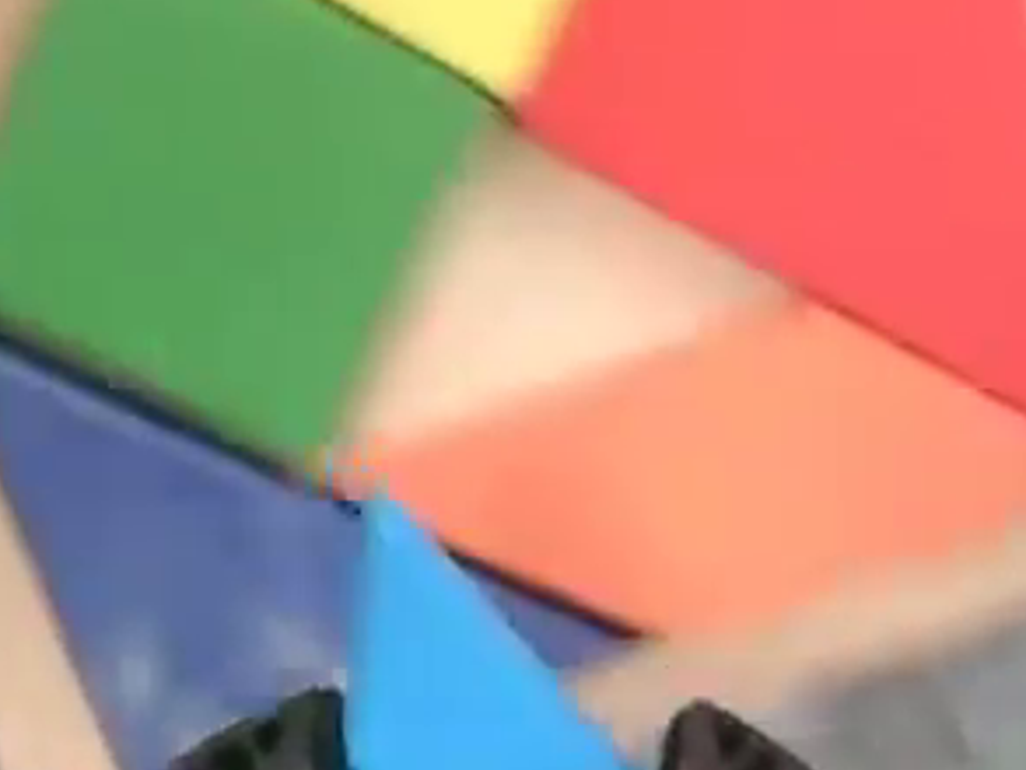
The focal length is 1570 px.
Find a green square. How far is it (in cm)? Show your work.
Position in the image: (215, 159)
Endpoints: (12, 82), (397, 277)
Size in pixels = √((397 - 12)² + (277 - 82)²) = 432 px
True size ≈ 3.5 cm
Depth = focal length × true size / size in pixels = 1570 × 3.5 / 432 = 12.7 cm
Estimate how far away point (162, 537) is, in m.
0.141
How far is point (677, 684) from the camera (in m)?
0.154
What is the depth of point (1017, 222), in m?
0.147
